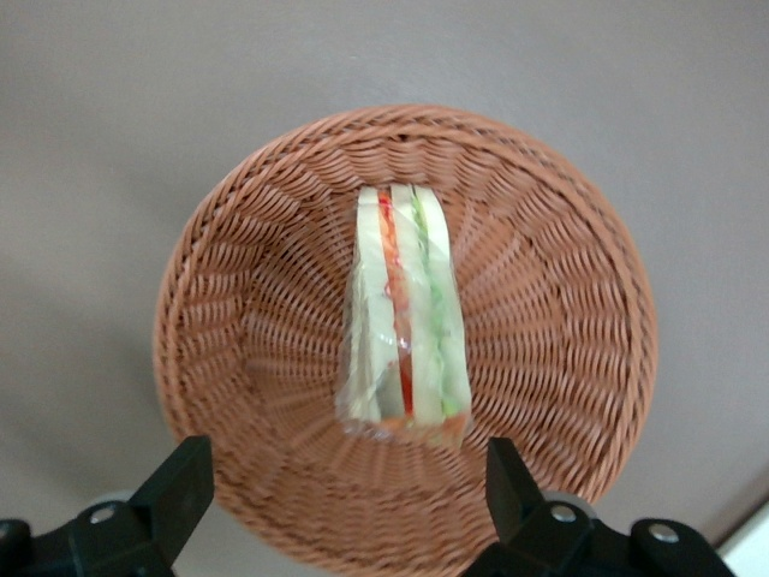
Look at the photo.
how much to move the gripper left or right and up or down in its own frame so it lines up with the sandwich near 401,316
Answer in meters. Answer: Aligning the claw with the sandwich near 401,316 in the gripper's own frame takes 0.019 m to the right and 0.032 m up.
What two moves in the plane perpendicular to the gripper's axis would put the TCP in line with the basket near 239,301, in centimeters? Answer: The sideways and vertical offset from the gripper's axis to the basket near 239,301 is 8.6 cm to the left and 2.3 cm up.
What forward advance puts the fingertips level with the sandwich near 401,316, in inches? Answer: 2.5 in or so.
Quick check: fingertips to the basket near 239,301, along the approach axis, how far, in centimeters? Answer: About 15.4 cm.
